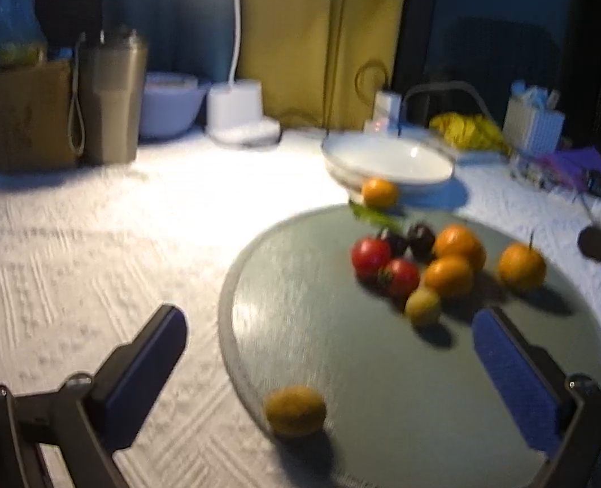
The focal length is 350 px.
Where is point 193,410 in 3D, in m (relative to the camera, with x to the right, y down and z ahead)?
(-0.056, 0.087, 0.160)

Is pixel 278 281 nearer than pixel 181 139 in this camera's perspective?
Yes

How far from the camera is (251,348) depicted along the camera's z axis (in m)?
0.20

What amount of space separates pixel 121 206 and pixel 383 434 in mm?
297

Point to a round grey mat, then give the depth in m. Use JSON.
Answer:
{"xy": [387, 402], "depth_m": 0.172}

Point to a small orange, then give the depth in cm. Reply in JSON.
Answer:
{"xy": [380, 193], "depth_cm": 34.0}

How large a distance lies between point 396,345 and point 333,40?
1.620 feet

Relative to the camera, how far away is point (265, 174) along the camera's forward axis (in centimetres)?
40.8

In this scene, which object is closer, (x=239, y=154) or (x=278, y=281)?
(x=278, y=281)

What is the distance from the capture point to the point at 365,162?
460 mm

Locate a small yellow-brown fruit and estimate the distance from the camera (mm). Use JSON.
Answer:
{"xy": [295, 410], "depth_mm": 142}

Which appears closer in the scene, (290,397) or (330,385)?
(290,397)

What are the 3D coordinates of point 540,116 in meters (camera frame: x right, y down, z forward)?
(0.449, -0.232, 0.503)

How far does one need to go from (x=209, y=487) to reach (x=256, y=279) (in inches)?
5.92

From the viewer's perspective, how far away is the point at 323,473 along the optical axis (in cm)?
13.6

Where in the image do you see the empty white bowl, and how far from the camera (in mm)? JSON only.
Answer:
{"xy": [390, 165], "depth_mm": 461}

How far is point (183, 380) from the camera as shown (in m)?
0.17

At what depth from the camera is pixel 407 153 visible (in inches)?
18.95

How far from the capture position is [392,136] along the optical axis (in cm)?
49.9

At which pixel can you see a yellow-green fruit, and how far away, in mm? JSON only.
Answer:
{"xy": [424, 307], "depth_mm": 210}

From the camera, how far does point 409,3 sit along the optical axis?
1.689ft

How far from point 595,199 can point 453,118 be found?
281mm
